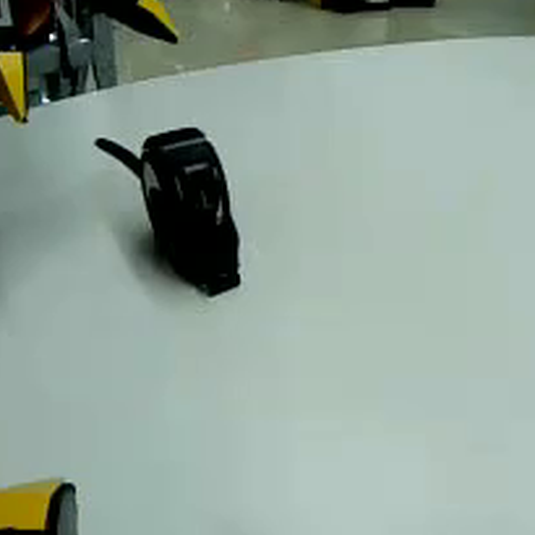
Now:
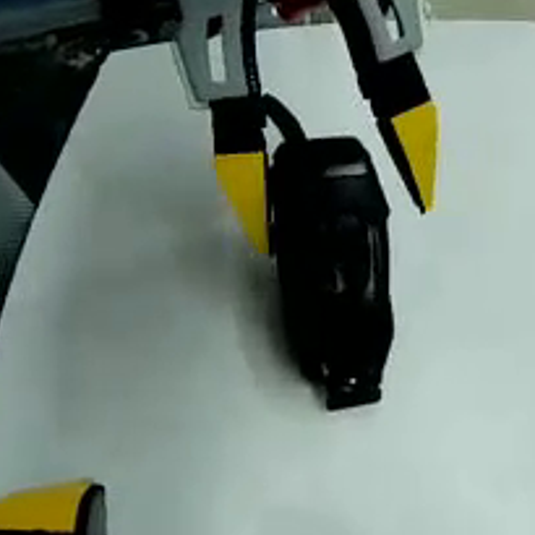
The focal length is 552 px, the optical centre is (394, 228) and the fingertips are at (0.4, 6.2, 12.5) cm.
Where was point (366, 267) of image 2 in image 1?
[217, 194]
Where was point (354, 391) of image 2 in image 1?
[225, 280]
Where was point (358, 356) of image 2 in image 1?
[223, 255]
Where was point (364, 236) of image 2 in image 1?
[211, 173]
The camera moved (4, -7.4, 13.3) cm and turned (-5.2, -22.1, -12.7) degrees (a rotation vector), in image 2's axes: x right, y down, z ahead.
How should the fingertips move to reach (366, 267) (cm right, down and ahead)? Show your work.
Match in image 1: (217, 194)
Lens distortion: small
Without the rotation = (217, 194) rotated by (5.2, 22.1, 12.7) degrees = (450, 132)
Disparity in y = 132 - 267 = -135 px
Pixels from centre = 132 - 228 = -96 px
Depth = (focal length × move down - pixels from centre × move ahead) / disparity = (552 × (-7.4) - (-96) × 13.3) / (-135) = (-4084.8 - (-1276.8)) / (-135) = -2808 / (-135) = 20.8 cm
Right of the camera = (x - centre x) × depth / focal length = (366 - 394) × 20.8 / 552 = -1.1 cm
Down from the camera = (y - centre y) × depth / focal length = (267 - 228) × 20.8 / 552 = 1.5 cm
Offset = (right, down, depth) - fingertips = (-1.1, 1.5, 20.8) - (0.4, 6.2, 12.5) = (-1.5, -4.7, 8.3) cm
Is that point where the fingertips would close? no
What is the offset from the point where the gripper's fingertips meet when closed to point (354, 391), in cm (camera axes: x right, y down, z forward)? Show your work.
Match in image 1: (225, 280)
Lens distortion: small
Without the rotation = (225, 280) rotated by (5.2, 22.1, 12.7) degrees = (440, 215)
Disparity in y = 215 - 391 = -176 px
Pixels from centre = 215 - 228 = -13 px
Depth = (focal length × move down - pixels from centre × move ahead) / disparity = (552 × (-7.4) - (-13) × 13.3) / (-176) = (-4084.8 - (-172.9)) / (-176) = -3911.9 / (-176) = 22.2 cm
Right of the camera ≈ -1.7 cm
Down from the camera ≈ 6.8 cm
Offset = (right, down, depth) - fingertips = (-1.7, 6.8, 22.2) - (0.4, 6.2, 12.5) = (-2.1, 0.6, 9.7) cm
Is that point where the fingertips would close? no
